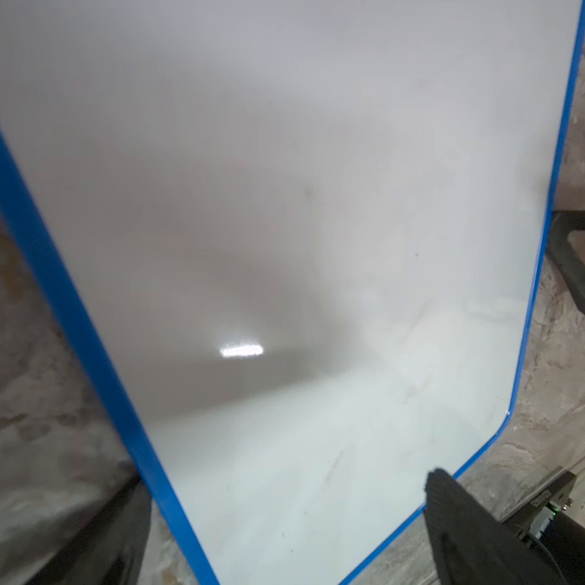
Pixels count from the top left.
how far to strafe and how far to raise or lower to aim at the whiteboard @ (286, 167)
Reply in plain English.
1 mm left and 78 mm up, roughly.
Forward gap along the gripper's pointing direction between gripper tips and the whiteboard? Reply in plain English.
Still 27 mm.
